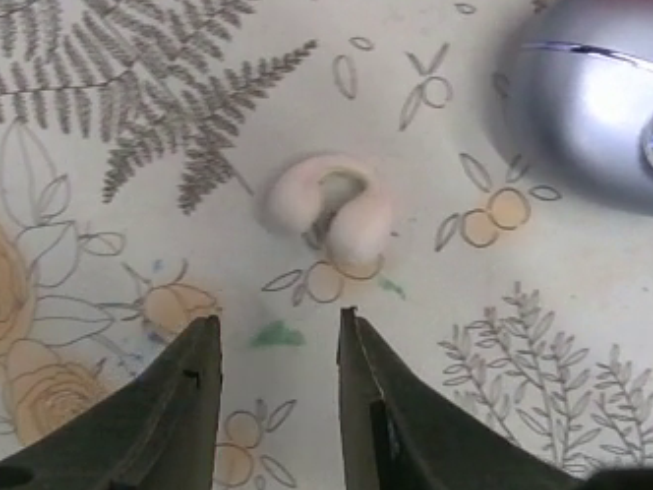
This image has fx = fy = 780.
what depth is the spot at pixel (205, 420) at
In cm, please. approx. 11.9 centimetres
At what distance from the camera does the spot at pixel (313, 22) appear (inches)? approx. 6.9 inches
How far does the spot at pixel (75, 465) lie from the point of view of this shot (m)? approx. 0.078 metres
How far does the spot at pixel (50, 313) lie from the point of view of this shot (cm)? approx. 18.5 centimetres
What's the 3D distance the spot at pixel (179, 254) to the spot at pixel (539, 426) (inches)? approx. 3.7 inches
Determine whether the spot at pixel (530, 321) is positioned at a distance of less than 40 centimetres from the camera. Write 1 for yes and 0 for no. 1
